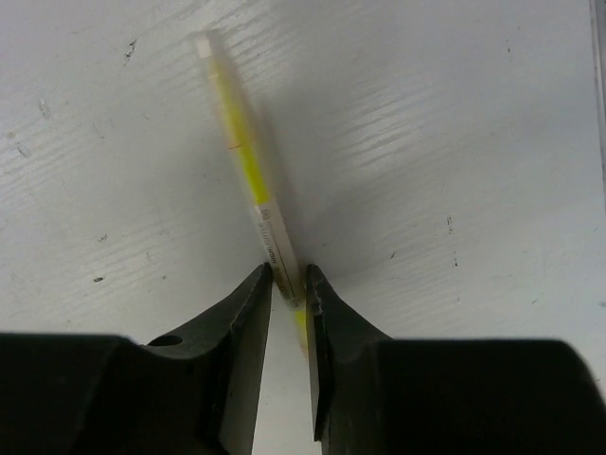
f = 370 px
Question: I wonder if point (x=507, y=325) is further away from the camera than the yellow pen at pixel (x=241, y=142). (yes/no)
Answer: yes

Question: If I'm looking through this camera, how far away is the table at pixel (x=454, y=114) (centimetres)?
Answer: Roughly 11.9 cm.

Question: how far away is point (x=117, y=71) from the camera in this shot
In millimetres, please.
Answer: Maybe 113 mm.

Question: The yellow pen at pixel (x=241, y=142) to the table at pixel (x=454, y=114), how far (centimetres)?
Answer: Around 7.0 cm, point to point.

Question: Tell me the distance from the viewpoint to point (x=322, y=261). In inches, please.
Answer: Approximately 5.8 in.

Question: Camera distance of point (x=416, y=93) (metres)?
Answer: 0.116 m.

